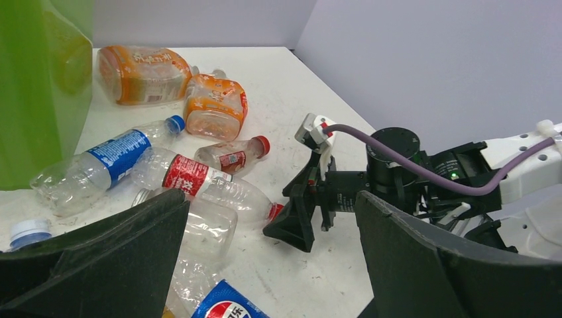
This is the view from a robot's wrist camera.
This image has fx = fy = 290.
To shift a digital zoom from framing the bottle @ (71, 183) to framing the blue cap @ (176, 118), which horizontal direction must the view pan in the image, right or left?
Right
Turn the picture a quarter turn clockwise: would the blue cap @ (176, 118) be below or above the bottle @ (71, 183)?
Below
